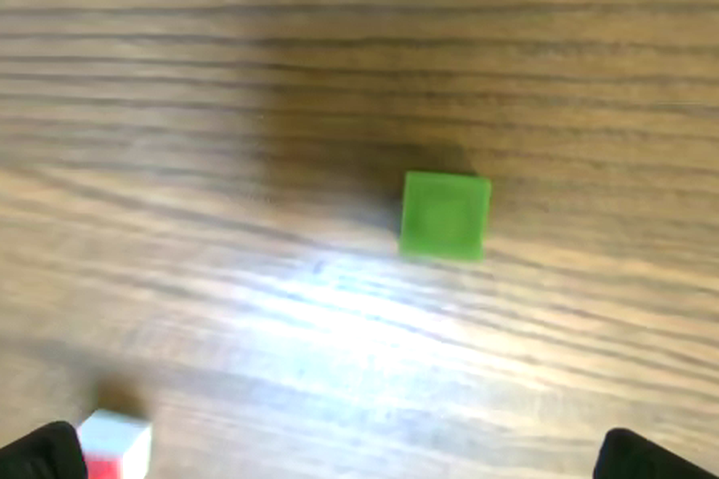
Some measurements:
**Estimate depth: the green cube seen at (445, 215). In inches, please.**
About 6.6in.

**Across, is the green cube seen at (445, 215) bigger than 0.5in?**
Yes.

